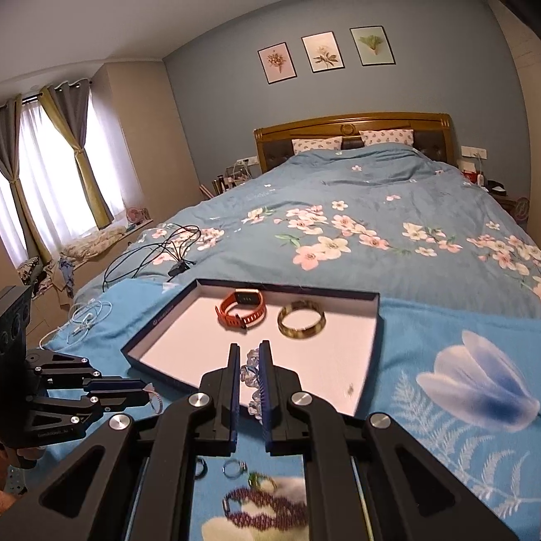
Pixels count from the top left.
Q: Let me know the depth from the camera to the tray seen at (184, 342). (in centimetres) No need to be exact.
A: Its depth is about 35 cm.
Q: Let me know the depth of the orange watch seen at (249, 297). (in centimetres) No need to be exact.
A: Its depth is about 38 cm.
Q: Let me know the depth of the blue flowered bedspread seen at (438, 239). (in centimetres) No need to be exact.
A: Its depth is about 59 cm.
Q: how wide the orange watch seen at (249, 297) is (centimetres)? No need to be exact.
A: I'd estimate 7 cm.
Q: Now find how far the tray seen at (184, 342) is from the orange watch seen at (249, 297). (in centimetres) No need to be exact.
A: 12 cm
